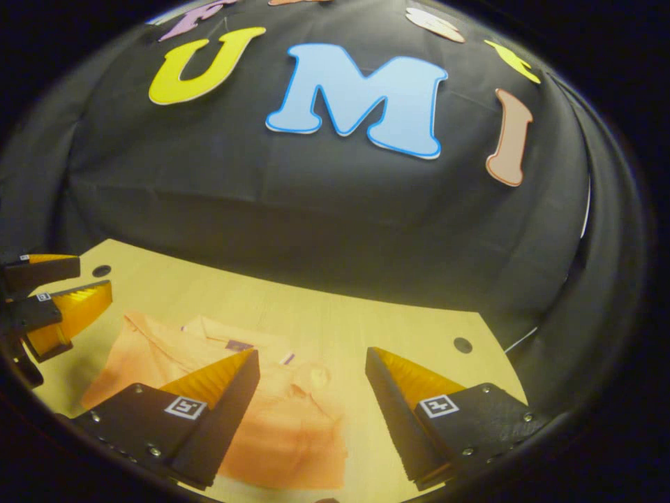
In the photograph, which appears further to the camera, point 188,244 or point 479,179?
point 188,244

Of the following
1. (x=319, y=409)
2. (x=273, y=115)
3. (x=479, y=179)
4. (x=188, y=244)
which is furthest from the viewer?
(x=188, y=244)

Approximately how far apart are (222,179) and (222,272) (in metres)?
0.228

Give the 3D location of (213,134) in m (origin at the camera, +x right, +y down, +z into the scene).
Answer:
(-0.246, -0.285, 0.358)

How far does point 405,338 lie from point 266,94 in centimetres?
61.1

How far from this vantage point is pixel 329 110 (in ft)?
1.150

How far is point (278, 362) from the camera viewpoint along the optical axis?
0.266 meters

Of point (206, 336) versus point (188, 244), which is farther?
point (188, 244)

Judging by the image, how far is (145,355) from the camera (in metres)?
0.183

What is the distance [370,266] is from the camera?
0.467m

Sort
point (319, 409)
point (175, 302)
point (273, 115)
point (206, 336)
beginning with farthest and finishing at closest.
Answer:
point (273, 115)
point (175, 302)
point (206, 336)
point (319, 409)

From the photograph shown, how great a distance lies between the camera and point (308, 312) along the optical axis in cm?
39.4

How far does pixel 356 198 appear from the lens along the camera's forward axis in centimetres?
41.5

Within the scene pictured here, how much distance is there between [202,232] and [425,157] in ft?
1.652

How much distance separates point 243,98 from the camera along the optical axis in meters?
0.332

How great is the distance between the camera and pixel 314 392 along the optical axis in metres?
0.231

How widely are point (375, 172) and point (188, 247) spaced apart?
17.72 inches

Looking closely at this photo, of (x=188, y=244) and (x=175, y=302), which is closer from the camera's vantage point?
(x=175, y=302)

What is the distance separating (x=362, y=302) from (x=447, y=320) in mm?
215

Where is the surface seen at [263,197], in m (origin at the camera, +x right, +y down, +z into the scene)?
(-0.138, -0.121, 0.410)

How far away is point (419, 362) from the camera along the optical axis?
32.1 cm

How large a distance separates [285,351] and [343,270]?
0.235m

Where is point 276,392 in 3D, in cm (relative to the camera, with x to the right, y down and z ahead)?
(-6.7, 19.7, 21.7)
